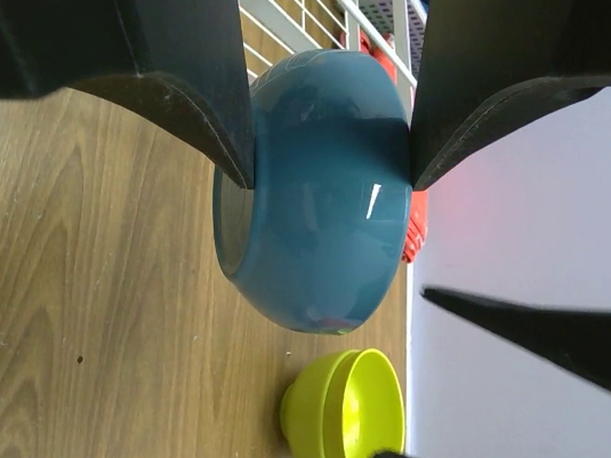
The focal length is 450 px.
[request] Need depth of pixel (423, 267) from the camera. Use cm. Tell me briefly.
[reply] Its depth is about 70.1 cm.
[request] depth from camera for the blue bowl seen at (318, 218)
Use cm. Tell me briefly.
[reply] It's about 13.3 cm away.
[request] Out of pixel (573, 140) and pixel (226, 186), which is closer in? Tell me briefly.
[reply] I'd say pixel (226, 186).
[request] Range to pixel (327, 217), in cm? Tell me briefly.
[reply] Pixel (327, 217) sits about 13.3 cm away.
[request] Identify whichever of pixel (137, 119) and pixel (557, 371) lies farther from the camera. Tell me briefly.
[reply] Pixel (557, 371) is further away.
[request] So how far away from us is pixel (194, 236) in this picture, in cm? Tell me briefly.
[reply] It's about 31.9 cm away.
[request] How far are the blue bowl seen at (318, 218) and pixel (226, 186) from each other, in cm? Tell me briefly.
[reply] Roughly 6.1 cm in a straight line.
